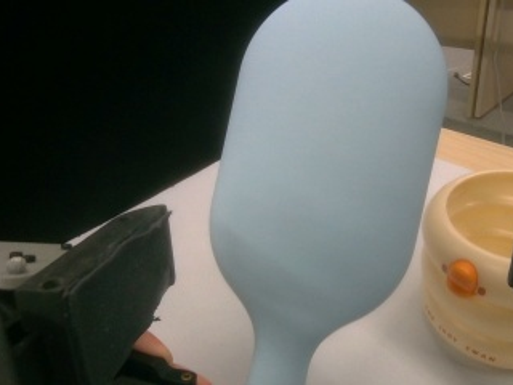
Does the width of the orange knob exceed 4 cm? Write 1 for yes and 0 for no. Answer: 0
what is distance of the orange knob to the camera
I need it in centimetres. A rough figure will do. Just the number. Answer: 19
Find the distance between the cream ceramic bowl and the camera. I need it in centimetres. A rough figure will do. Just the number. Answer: 20
